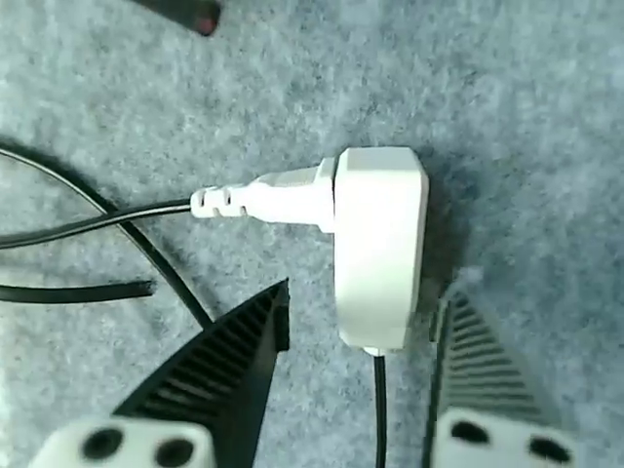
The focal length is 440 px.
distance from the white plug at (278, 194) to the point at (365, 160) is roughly 24 mm
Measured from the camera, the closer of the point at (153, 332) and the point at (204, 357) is the point at (204, 357).
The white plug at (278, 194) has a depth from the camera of 116 mm.
